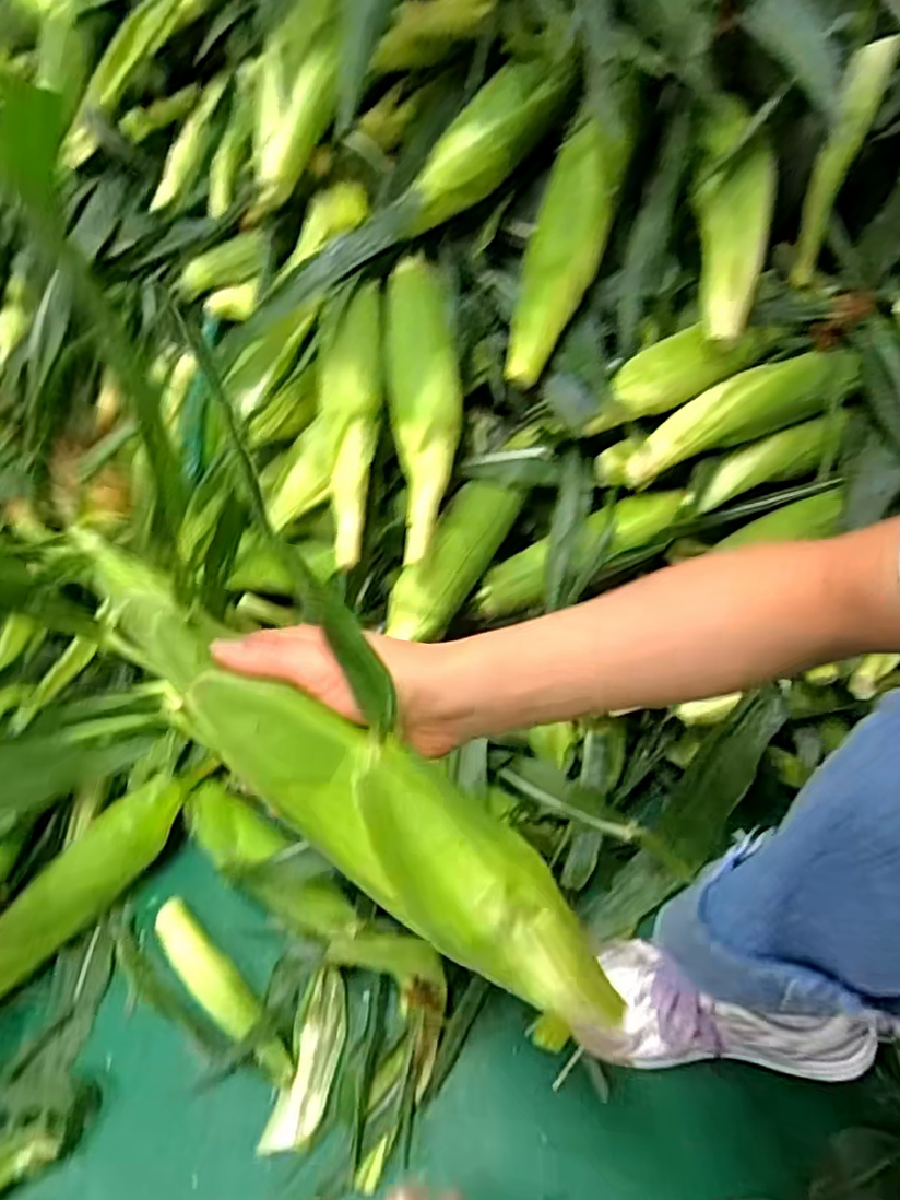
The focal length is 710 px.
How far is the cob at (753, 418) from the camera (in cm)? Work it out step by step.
Opposite edges: (625, 465), (856, 368)
True span: about 22.3 cm
Span in the image = sqrt((856 - 625)^2 + (465 - 368)^2) = 251 px
Depth = focal length * true span / span in the image = 710 * 22.3 / 251 = 63.1 cm
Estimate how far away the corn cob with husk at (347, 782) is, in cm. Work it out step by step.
Opposite edges: (91, 575), (624, 1013)
True span: about 31.3 cm
Span in the image = sqrt((624 - 91)^2 + (1013 - 575)^2) = 690 px
Depth = focal length * true span / span in the image = 710 * 31.3 / 690 = 32.2 cm
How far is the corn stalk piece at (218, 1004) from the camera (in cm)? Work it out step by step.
Opposite edges: (160, 909), (289, 1083)
True span: about 19.6 cm
Span in the image = sqrt((289 - 160)^2 + (1083 - 909)^2) = 217 px
Depth = focal length * true span / span in the image = 710 * 19.6 / 217 = 64.1 cm
